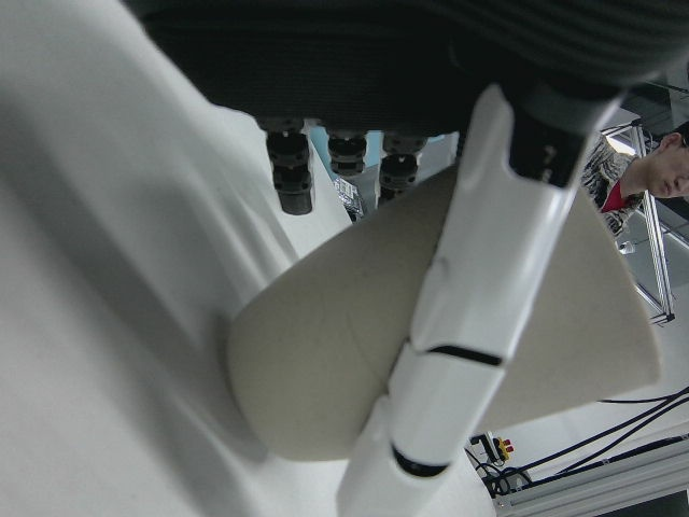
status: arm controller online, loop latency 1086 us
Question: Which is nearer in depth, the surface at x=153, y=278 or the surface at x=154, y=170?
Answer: the surface at x=153, y=278

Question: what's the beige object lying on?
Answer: a white surface

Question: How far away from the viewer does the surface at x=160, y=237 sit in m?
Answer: about 0.153 meters

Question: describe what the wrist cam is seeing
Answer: A robot hand with black and white fingers is at a beige cup-like object on a white surface, with a person, metal framing and cables in the background.

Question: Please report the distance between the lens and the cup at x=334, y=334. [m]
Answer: about 0.118 meters

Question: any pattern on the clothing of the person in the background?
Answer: Yes, their top has a black-and-white pattern with some red at the front.

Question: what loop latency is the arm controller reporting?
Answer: 1086 us

